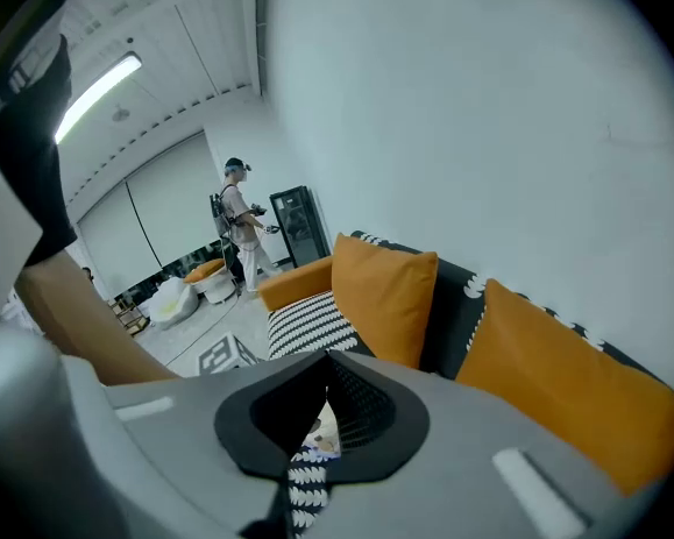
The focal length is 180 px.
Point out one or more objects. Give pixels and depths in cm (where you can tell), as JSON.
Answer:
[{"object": "black cabinet", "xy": [299, 225], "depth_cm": 180.5}, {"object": "person", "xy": [240, 227]}]

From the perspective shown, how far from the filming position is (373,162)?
2.073ft

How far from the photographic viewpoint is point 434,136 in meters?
0.34

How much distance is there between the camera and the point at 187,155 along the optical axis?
80.90 inches

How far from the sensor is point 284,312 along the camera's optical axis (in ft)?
3.21

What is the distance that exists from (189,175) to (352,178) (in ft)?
10.01

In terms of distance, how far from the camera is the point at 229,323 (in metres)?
1.79

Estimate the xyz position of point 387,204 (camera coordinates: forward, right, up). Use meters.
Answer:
(0.670, 0.201, 0.261)

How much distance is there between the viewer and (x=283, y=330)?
0.85m

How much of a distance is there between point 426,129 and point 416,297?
1.382ft

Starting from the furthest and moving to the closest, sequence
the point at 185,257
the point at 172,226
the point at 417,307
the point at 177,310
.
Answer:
the point at 185,257 → the point at 172,226 → the point at 177,310 → the point at 417,307

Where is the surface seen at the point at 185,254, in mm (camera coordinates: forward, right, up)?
(2571, -2734, 279)

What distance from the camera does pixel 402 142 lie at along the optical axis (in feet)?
1.46

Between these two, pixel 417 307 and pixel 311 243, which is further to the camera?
pixel 311 243

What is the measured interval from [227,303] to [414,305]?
2557 millimetres

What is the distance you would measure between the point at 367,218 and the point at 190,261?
3643mm

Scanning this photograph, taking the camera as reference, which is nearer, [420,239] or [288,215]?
[420,239]

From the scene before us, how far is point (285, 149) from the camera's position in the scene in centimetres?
232.7
